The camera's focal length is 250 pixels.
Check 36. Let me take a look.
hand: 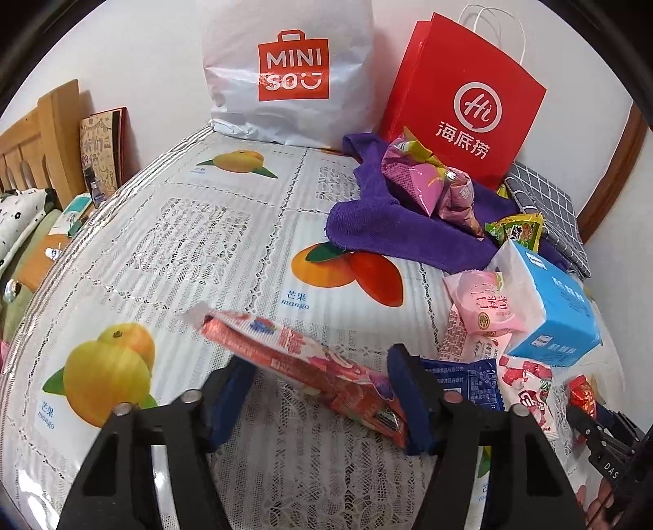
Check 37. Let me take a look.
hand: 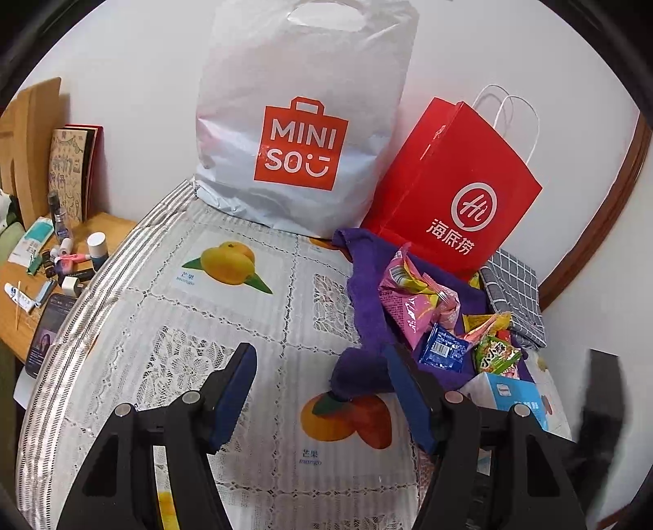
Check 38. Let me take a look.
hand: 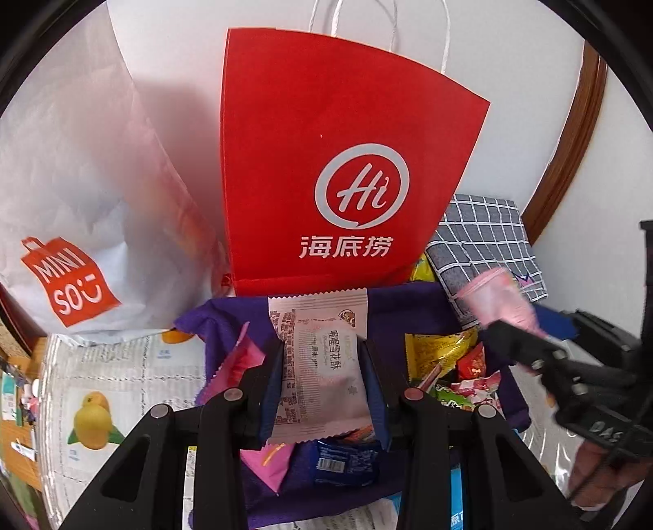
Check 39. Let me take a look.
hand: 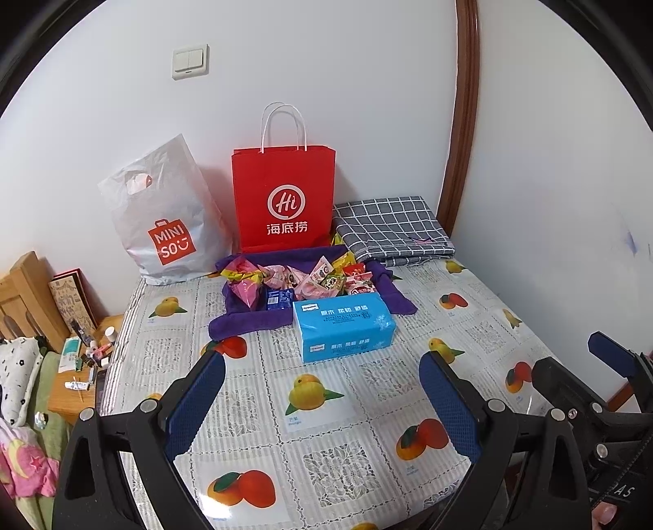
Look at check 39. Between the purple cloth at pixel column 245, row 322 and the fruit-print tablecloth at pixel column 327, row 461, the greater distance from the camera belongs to the purple cloth.
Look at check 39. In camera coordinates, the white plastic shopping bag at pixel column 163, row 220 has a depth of 43.3 cm.
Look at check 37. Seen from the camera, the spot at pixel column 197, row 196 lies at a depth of 28.9 cm.
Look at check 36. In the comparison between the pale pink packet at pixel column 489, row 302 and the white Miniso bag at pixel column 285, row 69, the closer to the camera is the pale pink packet.
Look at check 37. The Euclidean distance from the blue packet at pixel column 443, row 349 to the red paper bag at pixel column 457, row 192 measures 22.1 cm.
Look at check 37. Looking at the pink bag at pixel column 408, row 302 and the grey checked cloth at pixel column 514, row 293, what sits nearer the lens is the pink bag.
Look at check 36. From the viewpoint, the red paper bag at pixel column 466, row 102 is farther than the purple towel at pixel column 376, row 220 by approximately 6.9 cm.
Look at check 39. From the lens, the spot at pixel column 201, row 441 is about 25.8 cm away.
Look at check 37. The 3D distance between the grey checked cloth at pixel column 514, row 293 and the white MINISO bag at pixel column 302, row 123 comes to 57.7 cm.
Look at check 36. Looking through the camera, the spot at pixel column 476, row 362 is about 12.0 cm away.
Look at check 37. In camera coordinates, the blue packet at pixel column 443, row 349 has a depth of 24.6 cm.
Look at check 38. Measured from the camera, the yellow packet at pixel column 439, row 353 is 23.5 cm away.
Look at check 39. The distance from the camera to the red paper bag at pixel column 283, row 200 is 53.4 cm.
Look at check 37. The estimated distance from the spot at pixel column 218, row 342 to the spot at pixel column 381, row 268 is 25.1 cm.
